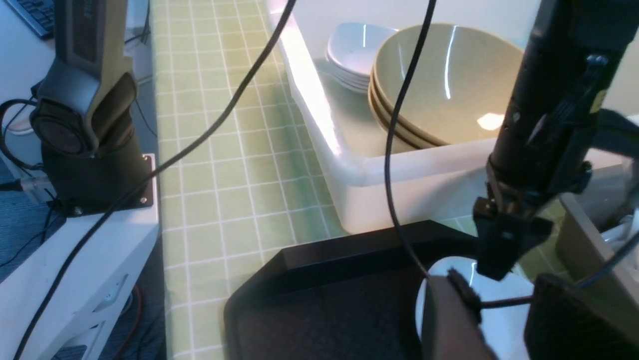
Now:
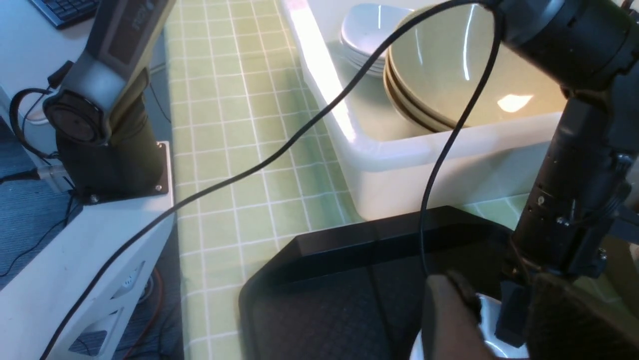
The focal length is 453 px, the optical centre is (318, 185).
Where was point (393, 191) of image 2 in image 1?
[377, 206]
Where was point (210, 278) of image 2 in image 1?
[195, 291]
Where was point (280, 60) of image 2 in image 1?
[267, 75]
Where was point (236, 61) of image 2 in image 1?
[223, 75]
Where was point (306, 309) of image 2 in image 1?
[291, 322]
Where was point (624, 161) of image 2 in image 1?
moved
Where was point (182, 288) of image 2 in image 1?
[167, 301]
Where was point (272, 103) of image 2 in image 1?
[258, 118]
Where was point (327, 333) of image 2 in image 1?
[311, 346]
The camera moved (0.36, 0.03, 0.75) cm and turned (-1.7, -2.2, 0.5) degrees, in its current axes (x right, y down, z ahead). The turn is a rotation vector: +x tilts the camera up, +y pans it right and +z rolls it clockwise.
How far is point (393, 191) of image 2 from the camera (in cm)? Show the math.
Match in image 1: (377, 206)
Lens distortion: small
Without the rotation = (377, 206) rotated by (1.7, 2.2, -0.5) degrees = (395, 192)
Shift in x = 395 - 393 = 2 px, too small to triangulate
Estimated depth: about 44.5 cm
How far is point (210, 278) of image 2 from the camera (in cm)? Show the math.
Match in image 1: (195, 291)
Lens distortion: small
Without the rotation = (195, 291) rotated by (1.7, 2.2, -0.5) degrees = (215, 277)
Shift in x = 215 - 210 = 5 px, too small to triangulate
Estimated depth: about 46.0 cm
